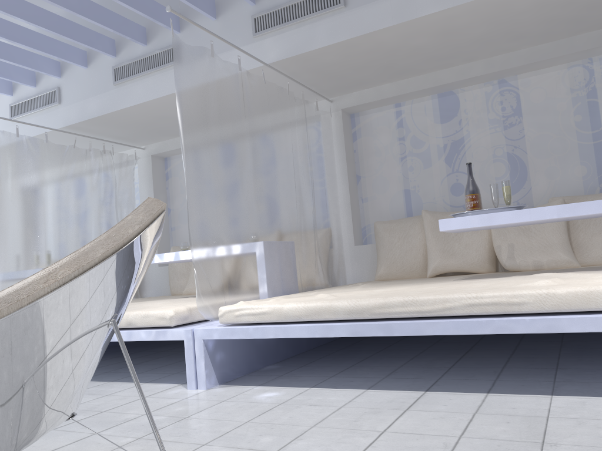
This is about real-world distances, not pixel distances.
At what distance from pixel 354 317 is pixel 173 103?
281cm

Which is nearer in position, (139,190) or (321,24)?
(321,24)

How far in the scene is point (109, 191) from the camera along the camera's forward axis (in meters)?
5.03

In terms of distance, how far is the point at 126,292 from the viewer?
4.15 feet

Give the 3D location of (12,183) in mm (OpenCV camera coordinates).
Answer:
(-2340, -340, 4223)

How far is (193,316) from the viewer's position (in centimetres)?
282

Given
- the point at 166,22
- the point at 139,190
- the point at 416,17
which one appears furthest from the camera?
the point at 139,190

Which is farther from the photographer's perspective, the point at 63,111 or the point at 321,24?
the point at 63,111

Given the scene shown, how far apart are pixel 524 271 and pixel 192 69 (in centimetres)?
246

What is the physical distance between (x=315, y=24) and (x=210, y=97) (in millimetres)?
997

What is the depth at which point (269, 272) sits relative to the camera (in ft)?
10.8

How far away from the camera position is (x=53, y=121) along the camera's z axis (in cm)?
474

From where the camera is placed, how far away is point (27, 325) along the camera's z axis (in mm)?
971

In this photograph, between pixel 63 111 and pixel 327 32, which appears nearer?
pixel 327 32

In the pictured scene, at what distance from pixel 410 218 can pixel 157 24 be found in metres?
2.54

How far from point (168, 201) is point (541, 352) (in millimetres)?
4064

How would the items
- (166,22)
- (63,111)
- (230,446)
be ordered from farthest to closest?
1. (63,111)
2. (166,22)
3. (230,446)

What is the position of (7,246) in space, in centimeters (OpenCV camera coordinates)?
(-230, 16, 409)

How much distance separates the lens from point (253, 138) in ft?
10.9

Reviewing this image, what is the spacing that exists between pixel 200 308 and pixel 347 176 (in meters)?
2.18

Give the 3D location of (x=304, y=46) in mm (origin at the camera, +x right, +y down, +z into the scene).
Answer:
(22, -1215, 3527)

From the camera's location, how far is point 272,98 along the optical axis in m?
3.62

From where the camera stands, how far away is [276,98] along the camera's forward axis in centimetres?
365
